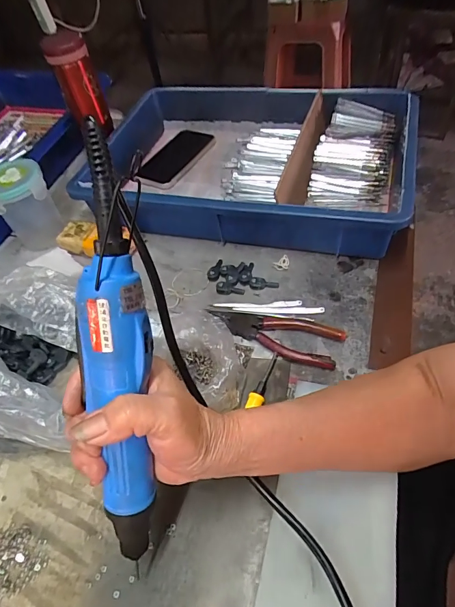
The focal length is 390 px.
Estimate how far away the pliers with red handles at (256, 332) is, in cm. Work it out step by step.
Edge pixels: (207, 310), (345, 340)
Real size: about 15.3 cm
Apparent size = sqrt((345 - 207)^2 + (340 - 310)^2) = 141 px
Distance from the camera = focal length * real size / apparent size = 390 * 15.3 / 141 = 42.3 cm
